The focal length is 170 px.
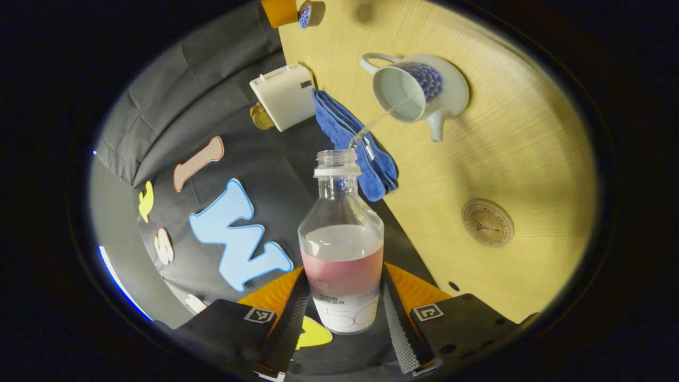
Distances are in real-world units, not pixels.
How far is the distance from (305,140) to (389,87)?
1.432 ft

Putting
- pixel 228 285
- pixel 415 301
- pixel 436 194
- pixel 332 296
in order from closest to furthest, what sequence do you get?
pixel 415 301 → pixel 332 296 → pixel 436 194 → pixel 228 285

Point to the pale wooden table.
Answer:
[509,148]

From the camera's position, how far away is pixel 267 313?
6.0 centimetres

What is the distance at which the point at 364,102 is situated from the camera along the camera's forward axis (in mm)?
286

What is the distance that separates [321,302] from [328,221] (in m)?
0.076

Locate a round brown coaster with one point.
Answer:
(487, 223)

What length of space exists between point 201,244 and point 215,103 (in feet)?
1.994

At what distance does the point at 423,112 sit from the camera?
0.347 feet

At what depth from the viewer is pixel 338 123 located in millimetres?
394

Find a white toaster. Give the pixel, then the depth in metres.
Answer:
(281, 96), 0.379 metres

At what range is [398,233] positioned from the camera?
525 millimetres

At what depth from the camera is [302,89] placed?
1.287 feet

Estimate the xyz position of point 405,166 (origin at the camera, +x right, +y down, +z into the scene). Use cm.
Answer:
(13.3, -6.2, 32.4)

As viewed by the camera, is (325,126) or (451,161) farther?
(325,126)

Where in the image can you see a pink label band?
[342,277]

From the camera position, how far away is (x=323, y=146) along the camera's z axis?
53.1 centimetres

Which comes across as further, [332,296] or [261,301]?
[332,296]

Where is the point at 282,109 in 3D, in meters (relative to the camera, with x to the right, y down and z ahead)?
(-0.171, -0.283, 0.430)

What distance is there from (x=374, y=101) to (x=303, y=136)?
1.050ft

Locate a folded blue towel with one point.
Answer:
(352, 138)

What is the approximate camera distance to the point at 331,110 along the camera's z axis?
390mm
